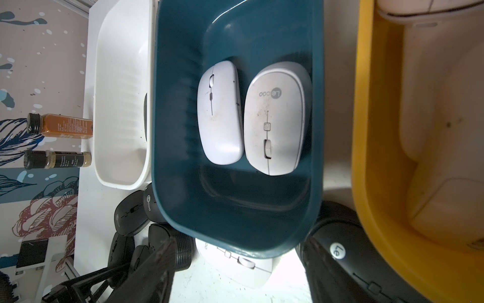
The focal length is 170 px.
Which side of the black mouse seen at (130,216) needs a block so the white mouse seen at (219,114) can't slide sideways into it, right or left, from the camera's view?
right
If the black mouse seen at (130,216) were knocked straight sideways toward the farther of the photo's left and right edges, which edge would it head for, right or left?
right
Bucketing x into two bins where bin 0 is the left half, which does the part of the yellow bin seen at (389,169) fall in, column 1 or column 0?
column 1
